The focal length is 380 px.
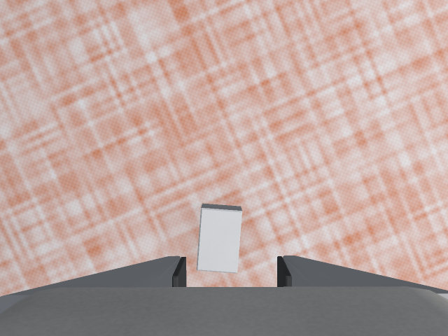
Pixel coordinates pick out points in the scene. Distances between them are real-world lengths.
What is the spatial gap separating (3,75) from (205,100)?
0.13m

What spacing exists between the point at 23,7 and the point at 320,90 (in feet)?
0.62

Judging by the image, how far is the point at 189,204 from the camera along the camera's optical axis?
24.2 centimetres

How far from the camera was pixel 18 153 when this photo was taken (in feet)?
0.79

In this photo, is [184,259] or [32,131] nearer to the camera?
[184,259]

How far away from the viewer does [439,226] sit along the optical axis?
243 mm

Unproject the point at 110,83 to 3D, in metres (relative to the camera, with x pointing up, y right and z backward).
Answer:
(0.052, -0.071, -0.237)

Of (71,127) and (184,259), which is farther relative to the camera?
(71,127)

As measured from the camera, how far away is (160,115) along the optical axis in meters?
0.24

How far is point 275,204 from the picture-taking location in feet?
0.79

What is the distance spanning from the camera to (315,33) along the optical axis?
23.6 cm

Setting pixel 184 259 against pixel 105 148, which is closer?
pixel 184 259

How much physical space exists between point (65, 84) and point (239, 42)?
111mm

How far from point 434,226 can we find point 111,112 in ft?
0.71

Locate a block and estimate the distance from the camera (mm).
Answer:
(219,238), 225 mm

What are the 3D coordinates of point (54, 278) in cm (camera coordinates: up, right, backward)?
(-7.1, -10.8, -24.5)

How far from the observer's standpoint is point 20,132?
239mm

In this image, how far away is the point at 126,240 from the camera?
24.3 cm
